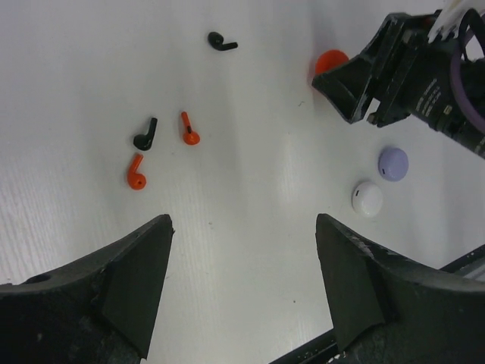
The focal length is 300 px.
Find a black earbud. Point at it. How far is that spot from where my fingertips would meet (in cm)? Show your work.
Where the fingertips would meet: pixel (242, 219), depth: about 14.9 cm
Black earbud: pixel (216, 39), depth: about 29.0 cm
Ahead = object depth - fingertip depth = 29.0 - 14.9 = 14.1 cm
Right of the fingertips: about -2.8 cm
Down from the fingertips: about -15.9 cm
Distance = sqrt(ahead^2 + right^2 + down^2) = sqrt(14.1^2 + (-2.8)^2 + (-15.9)^2) = 21.4 cm
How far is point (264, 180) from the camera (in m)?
0.336
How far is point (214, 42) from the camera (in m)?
0.290
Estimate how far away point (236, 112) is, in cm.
31.3
